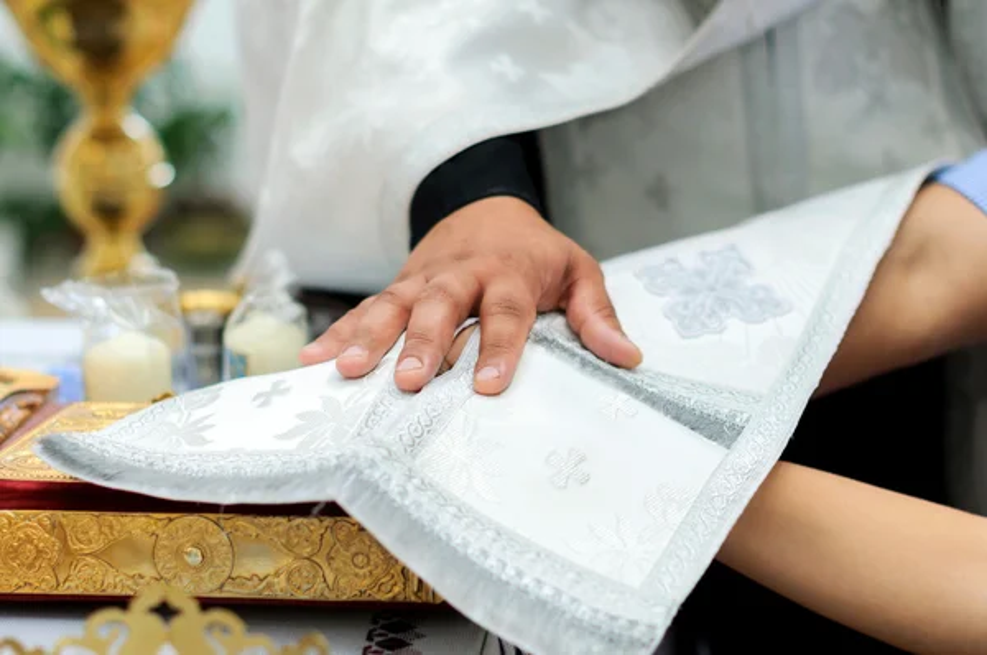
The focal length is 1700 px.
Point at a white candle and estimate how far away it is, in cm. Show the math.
Pixel: (127, 369)
Edges: (83, 374), (170, 362)
Size in the image = √((170 - 83)² + (374 - 362)²) = 88 px
Actual size ≈ 5.4 cm
Distance from the camera = focal length · actual size / size in the image = 1700 · 5.4 / 88 = 104.3 cm
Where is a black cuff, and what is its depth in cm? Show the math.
Pixel: (477, 181)
Edges: (412, 209), (535, 155)
Size in the image = √((535 - 412)² + (209 - 155)²) = 134 px
Actual size ≈ 7.9 cm
Distance from the camera = focal length · actual size / size in the image = 1700 · 7.9 / 134 = 100.2 cm
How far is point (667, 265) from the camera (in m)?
0.97
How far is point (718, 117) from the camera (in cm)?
111.5
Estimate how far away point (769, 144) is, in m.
1.12
